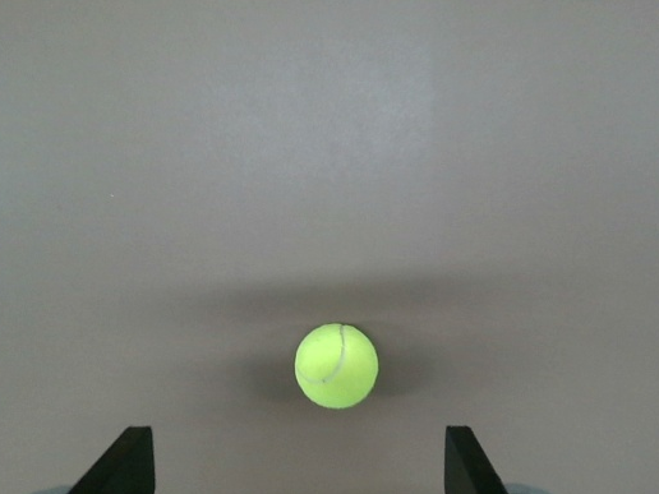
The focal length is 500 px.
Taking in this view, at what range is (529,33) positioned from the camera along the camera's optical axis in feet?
1.10

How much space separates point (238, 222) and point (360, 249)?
0.09 metres

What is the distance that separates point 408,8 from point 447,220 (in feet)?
0.49

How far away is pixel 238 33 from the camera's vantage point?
344 mm

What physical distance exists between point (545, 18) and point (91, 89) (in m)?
0.32

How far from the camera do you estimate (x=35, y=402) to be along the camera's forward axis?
381 mm

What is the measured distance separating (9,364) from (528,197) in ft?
1.34

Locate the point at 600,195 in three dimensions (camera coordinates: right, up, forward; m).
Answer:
(0.194, 0.036, 0.350)

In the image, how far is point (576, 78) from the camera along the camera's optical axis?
13.34 inches

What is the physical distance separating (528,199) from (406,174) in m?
0.09

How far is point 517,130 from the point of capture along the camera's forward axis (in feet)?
1.13

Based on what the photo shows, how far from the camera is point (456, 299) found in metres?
0.37

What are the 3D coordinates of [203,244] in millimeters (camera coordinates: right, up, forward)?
(-92, 2, 363)

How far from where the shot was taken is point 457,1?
336 mm

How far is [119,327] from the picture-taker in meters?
0.37

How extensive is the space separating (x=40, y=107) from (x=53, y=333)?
16.7cm

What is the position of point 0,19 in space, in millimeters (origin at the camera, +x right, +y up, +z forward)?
(-231, 160, 347)

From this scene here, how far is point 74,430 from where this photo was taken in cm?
38.3
